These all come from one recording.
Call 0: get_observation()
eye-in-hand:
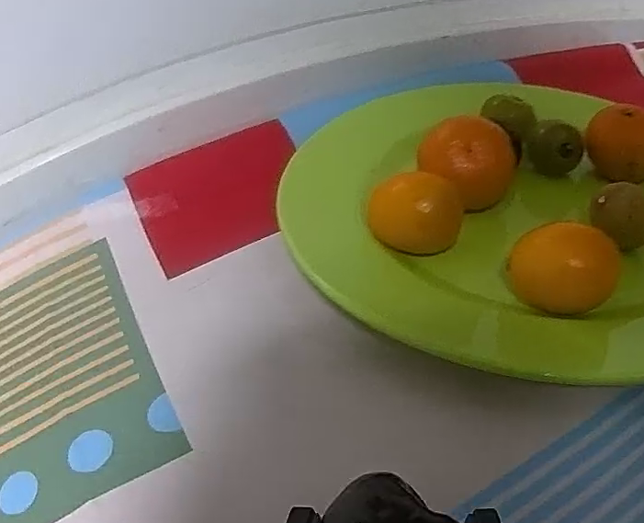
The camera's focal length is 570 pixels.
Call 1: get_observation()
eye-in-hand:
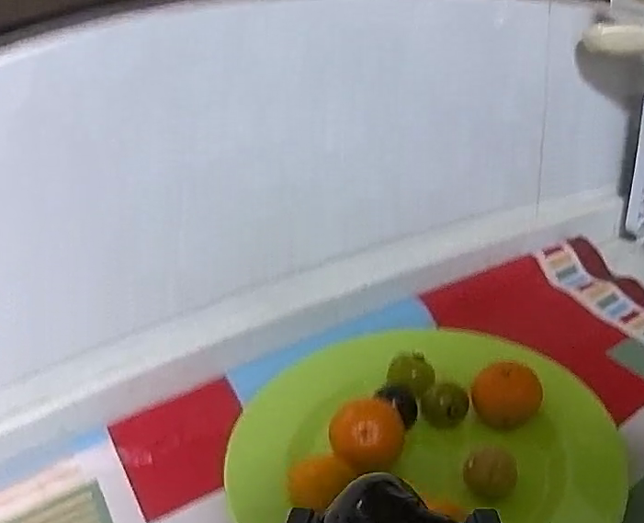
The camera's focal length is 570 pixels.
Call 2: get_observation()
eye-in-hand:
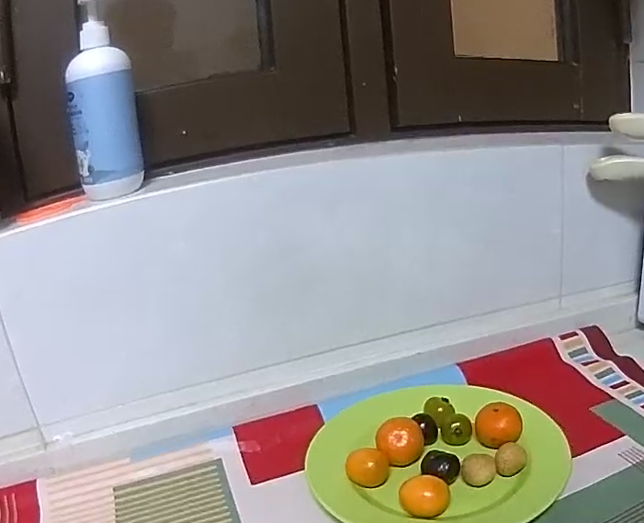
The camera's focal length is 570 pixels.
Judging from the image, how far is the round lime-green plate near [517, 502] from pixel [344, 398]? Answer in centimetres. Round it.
Looks like 22 centimeters.
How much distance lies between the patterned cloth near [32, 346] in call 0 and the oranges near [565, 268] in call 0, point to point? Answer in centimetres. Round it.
approx 20 centimeters
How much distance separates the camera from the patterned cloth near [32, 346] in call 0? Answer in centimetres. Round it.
21 centimeters from the camera.
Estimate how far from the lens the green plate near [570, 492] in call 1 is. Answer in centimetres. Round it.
25 centimeters, roughly.
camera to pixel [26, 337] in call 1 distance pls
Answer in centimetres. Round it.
It's roughly 30 centimeters from the lens.
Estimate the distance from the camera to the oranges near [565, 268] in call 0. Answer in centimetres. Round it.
Around 17 centimeters.
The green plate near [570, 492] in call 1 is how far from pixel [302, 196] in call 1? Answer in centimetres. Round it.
Roughly 24 centimeters in a straight line.
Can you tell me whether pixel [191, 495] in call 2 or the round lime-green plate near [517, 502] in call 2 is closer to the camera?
The round lime-green plate near [517, 502] in call 2 is closer to the camera.
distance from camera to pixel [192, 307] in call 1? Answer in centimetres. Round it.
Approximately 36 centimeters.
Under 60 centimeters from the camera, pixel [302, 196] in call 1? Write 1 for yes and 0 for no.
1
